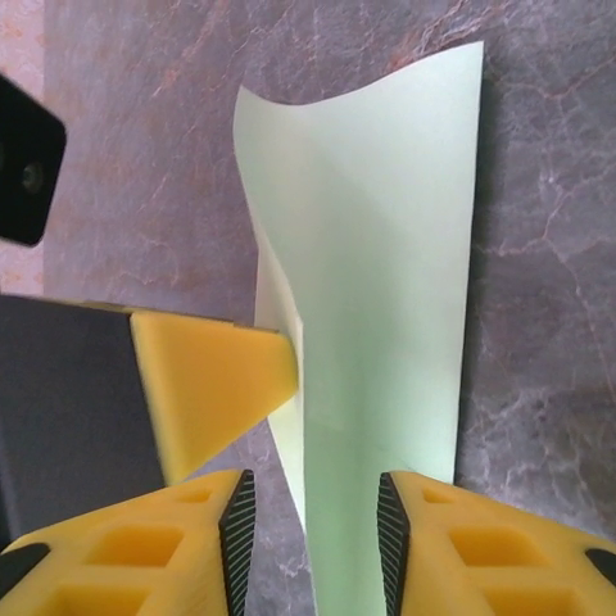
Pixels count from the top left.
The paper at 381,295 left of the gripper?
No
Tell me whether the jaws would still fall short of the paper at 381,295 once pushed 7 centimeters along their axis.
No
